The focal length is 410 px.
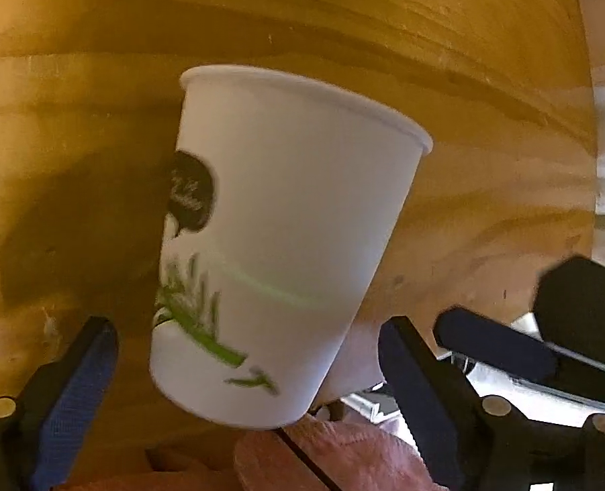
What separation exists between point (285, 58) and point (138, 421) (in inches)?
6.22

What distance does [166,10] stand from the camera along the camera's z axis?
12.3 centimetres

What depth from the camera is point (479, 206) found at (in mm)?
255

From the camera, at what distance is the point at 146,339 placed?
14.1cm

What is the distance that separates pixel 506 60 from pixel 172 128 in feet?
0.847

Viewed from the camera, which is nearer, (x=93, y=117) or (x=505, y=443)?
(x=505, y=443)

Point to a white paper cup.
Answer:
(276, 241)

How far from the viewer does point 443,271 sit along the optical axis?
241 millimetres

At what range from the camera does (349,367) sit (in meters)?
0.207

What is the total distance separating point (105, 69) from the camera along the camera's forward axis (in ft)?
0.378

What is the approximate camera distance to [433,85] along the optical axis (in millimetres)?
210

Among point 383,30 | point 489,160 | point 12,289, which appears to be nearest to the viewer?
point 12,289

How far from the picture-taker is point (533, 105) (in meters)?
0.296

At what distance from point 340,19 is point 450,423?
0.544ft

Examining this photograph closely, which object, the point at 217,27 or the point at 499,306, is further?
the point at 499,306

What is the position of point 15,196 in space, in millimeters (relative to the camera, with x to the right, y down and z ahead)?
(-89, -14, 106)

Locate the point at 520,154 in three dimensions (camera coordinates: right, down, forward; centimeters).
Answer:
(17.4, -6.7, 28.6)

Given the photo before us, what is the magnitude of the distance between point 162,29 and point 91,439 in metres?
0.158
